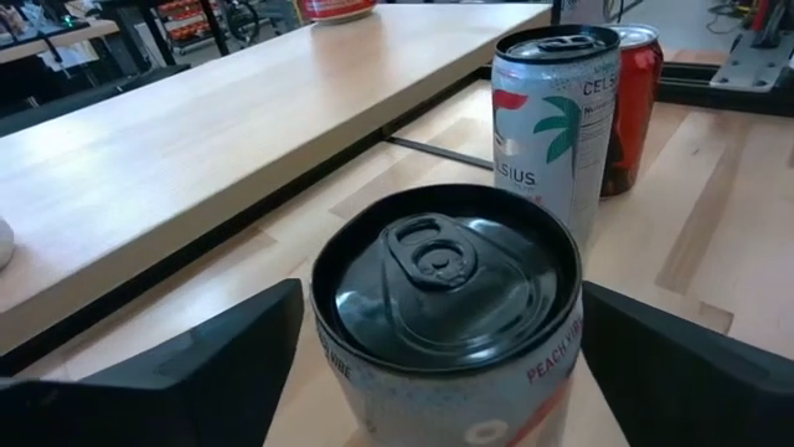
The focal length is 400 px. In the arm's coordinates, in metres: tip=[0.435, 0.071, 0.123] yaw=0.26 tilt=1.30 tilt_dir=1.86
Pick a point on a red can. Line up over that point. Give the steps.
Red can: pixel (633, 106)
Spot straight below the gripper: (437, 297)
Error right in the picture ~ 0.148 m
Error up in the picture ~ 0.194 m
Picture right, in the arm's axes = (cos(yaw), sin(yaw)) = (cos(0.26), sin(0.26)) = (0.966, 0.257)
Picture up, in the arm's axes = (-sin(yaw), cos(yaw)) = (-0.257, 0.966)
Move = error right * picture right + error up * picture up = 0.148 * (0.966, 0.257) + 0.194 * (-0.257, 0.966) = (0.093, 0.225) m
Target = tip + move = (0.435, 0.071) + (0.093, 0.225) = (0.528, 0.296) m
Length of the move = sqrt(0.093**2 + 0.225**2) = 0.243 m
Lined up to begin with (within 0.02 m)? 0.243 >= 0.02, so no
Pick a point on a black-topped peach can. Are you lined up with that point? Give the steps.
Black-topped peach can: pixel (448, 316)
Spot straight below the gripper: (437, 297)
Error right in the picture ~ 0.002 m
Error up in the picture ~ -0.028 m
Picture right, in the arm's axes = (cos(yaw), sin(yaw)) = (cos(0.26), sin(0.26)) = (0.966, 0.257)
Picture up, in the arm's axes = (-sin(yaw), cos(yaw)) = (-0.257, 0.966)
Move = error right * picture right + error up * picture up = 0.002 * (0.966, 0.257) + (-0.028) * (-0.257, 0.966) = (0.009, -0.027) m
Target = tip + move = (0.435, 0.071) + (0.009, -0.027) = (0.444, 0.044) m
Length of the move = sqrt(0.009**2 + (-0.027)**2) = 0.028 m
Lined up (within 0.02 m)? 0.028 >= 0.02, so no
